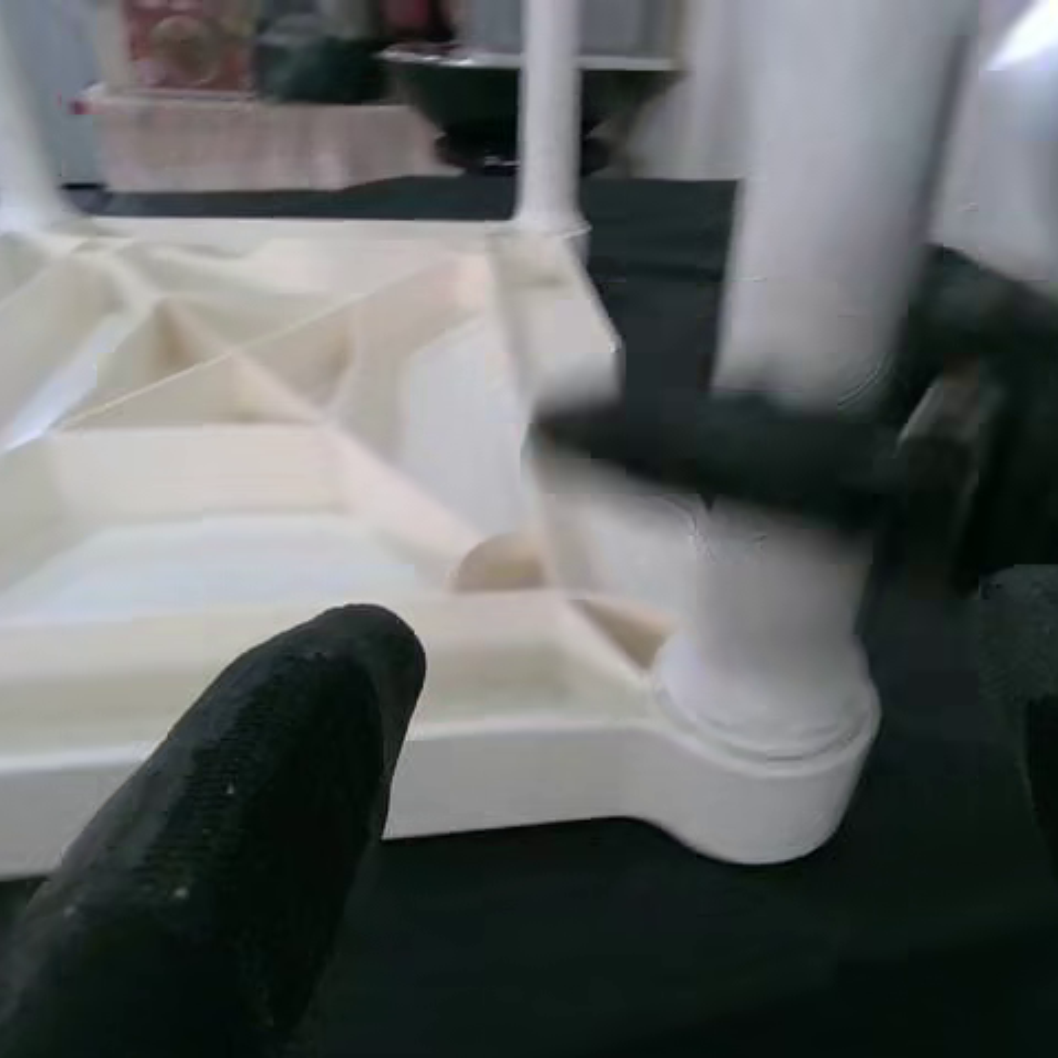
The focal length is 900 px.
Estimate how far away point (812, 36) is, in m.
0.148
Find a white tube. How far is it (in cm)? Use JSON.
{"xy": [549, 100], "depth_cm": 58.8}
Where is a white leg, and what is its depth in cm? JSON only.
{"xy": [765, 666], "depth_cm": 19.8}
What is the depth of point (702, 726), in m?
0.202
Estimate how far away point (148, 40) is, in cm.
118.0
